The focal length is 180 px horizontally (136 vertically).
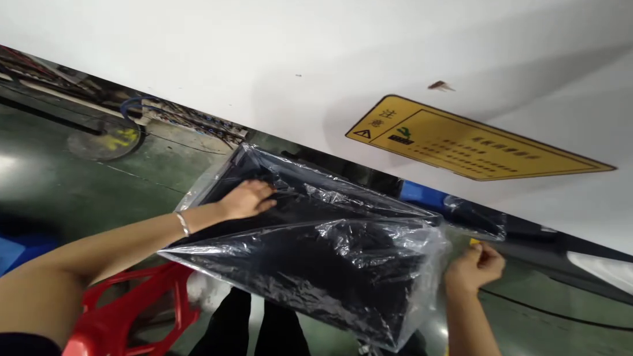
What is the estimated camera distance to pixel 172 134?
1.028 metres

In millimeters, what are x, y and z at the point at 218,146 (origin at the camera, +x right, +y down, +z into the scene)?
(-634, -267, 1078)

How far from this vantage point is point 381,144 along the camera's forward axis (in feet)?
0.594

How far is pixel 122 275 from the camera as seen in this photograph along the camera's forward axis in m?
0.849

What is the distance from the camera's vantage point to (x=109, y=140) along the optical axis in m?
0.910

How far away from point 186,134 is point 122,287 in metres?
1.165

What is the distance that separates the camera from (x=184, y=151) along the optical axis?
3.348 ft

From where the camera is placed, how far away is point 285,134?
23.1 cm

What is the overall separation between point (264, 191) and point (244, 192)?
0.141ft

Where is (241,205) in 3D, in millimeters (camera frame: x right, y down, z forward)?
(-154, 72, 359)

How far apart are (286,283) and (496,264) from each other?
0.415 metres

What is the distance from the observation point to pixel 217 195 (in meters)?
0.419

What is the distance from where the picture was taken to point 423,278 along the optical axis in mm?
450

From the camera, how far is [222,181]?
0.416 meters

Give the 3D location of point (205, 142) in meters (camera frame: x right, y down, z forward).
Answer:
(-0.709, -0.297, 1.060)
